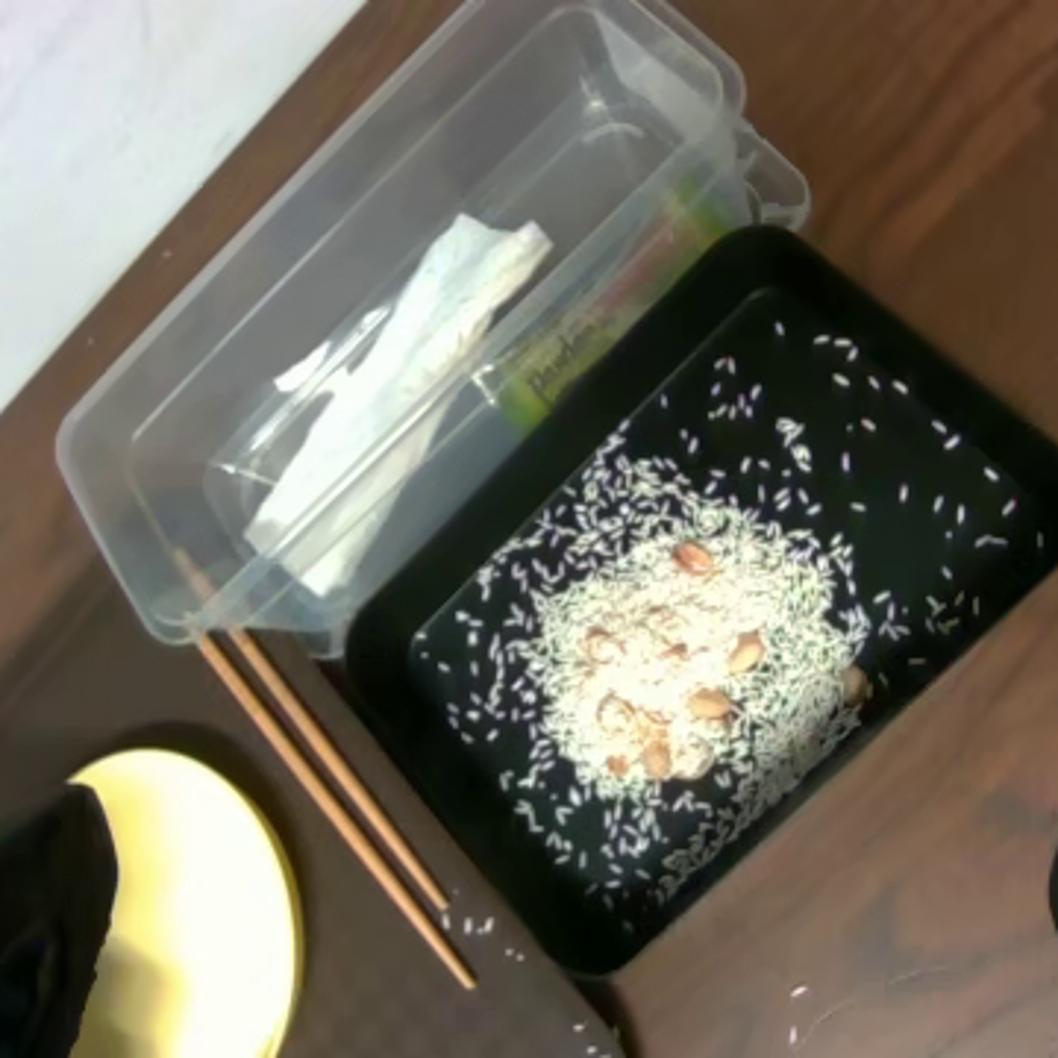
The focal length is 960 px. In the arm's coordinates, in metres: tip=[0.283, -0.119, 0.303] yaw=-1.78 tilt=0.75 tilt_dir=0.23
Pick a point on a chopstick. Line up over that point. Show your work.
Chopstick: pixel (398, 894)
Spot straight below the gripper: (861, 783)
Error right in the picture ≈ -0.205 m
Error up in the picture ≈ -0.053 m
Picture right, in the arm's axes = (cos(yaw), sin(yaw)) = (cos(-1.78), sin(-1.78)) = (-0.208, -0.978)
Picture up, in the arm's axes = (-sin(yaw), cos(yaw)) = (0.978, -0.208)
Move = error right × picture right + error up × picture up = -0.205 × (-0.208, -0.978) + (-0.053) × (0.978, -0.208) = (-0.009, 0.212) m
Target = tip + move = (0.283, -0.119) + (-0.009, 0.212) = (0.274, 0.093) m
Distance to move = √((-0.009)² + 0.212²) = 0.212 m
Lined up before the move (within 0.02 m)? 0.212 ≥ 0.02, so no
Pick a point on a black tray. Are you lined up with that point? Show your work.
Black tray: pixel (947, 454)
Spot straight below the gripper: (861, 783)
Error right in the picture ≈ 0.042 m
Error up in the picture ≈ 0.130 m
Picture right, in the arm's axes = (cos(yaw), sin(yaw)) = (cos(-1.78), sin(-1.78)) = (-0.208, -0.978)
Picture up, in the arm's axes = (-sin(yaw), cos(yaw)) = (0.978, -0.208)
Move = error right × picture right + error up × picture up = 0.042 × (-0.208, -0.978) + 0.130 × (0.978, -0.208) = (0.118, -0.068) m
Target = tip + move = (0.283, -0.119) + (0.118, -0.068) = (0.401, -0.187) m
Distance to move = √(0.118² + (-0.068)²) = 0.136 m
Lined up (within 0.02 m)? 0.136 ≥ 0.02, so no
